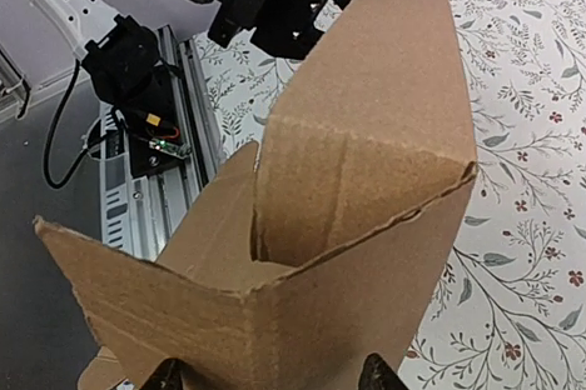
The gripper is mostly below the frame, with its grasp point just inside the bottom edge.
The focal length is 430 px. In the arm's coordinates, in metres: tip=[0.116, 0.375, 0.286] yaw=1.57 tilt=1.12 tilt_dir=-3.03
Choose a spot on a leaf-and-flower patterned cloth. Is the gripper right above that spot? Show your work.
Leaf-and-flower patterned cloth: at (534, 359)
Where the gripper would land: (269, 375)
Error right in the image ≈ 0.167 m
Error up in the image ≈ 0.022 m
Image right, in the arm's axes = (cos(yaw), sin(yaw)) = (cos(1.57), sin(1.57)) = (0.001, 1.000)
Image up, in the arm's axes = (-sin(yaw), cos(yaw)) = (-1.000, 0.001)
Move = error right · image right + error up · image up = 0.167 · (0.001, 1.000) + 0.022 · (-1.000, 0.001) = (-0.022, 0.167) m
Target = tip + move = (0.116, 0.375) + (-0.022, 0.167) = (0.094, 0.542) m
Distance to move = √((-0.022)² + 0.167²) = 0.168 m
Lined up (within 0.02 m)? 0.168 ≥ 0.02, so no
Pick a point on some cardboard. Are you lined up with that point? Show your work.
Cardboard: at (292, 296)
Where the gripper would land: (269, 375)
Error right in the image ≈ 0.012 m
Error up in the image ≈ 0.007 m
Image right, in the arm's axes = (cos(yaw), sin(yaw)) = (cos(1.57), sin(1.57)) = (0.001, 1.000)
Image up, in the arm's axes = (-sin(yaw), cos(yaw)) = (-1.000, 0.001)
Move = error right · image right + error up · image up = 0.012 · (0.001, 1.000) + 0.007 · (-1.000, 0.001) = (-0.007, 0.012) m
Target = tip + move = (0.116, 0.375) + (-0.007, 0.012) = (0.109, 0.387) m
Distance to move = √((-0.007)² + 0.012²) = 0.014 m
Lined up (within 0.02 m)? 0.014 < 0.02, so yes
